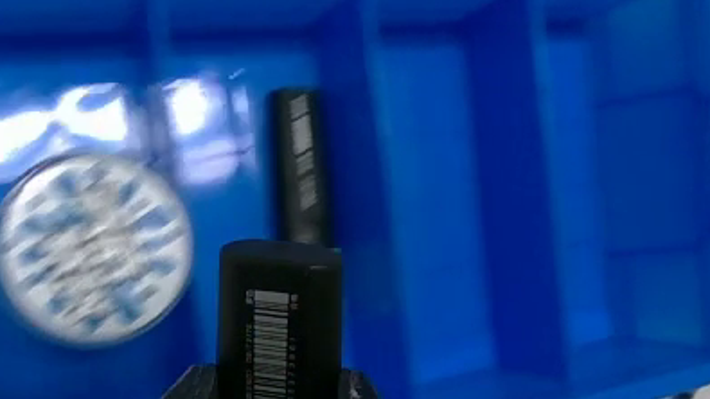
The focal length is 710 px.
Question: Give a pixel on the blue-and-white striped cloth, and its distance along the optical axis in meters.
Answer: I can't find the blue-and-white striped cloth in this picture.

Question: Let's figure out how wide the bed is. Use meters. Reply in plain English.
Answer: I can't spot any bed.

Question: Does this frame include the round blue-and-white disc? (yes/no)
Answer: yes

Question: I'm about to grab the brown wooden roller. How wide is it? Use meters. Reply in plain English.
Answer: I can't tell, because I don't see any brown wooden roller.

